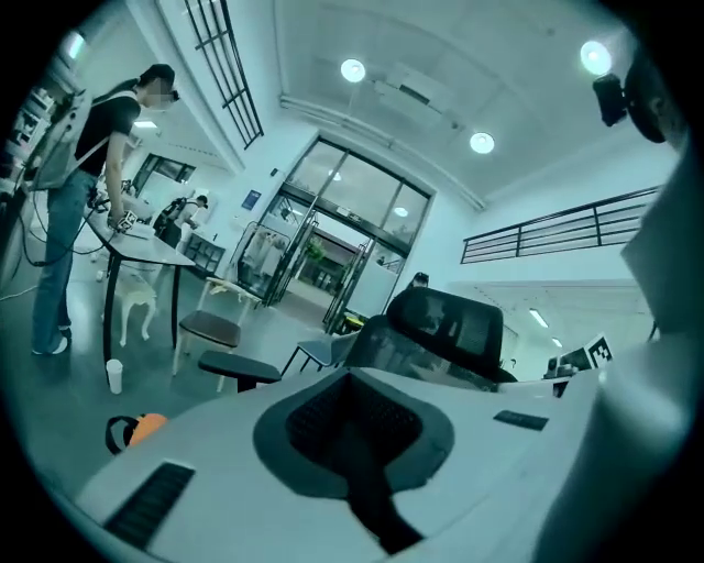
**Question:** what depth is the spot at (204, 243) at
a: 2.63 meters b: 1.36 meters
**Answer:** a: 2.63 meters

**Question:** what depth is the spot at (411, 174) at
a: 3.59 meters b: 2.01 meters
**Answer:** a: 3.59 meters

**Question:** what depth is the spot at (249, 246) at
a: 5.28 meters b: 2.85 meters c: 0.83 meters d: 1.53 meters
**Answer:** b: 2.85 meters

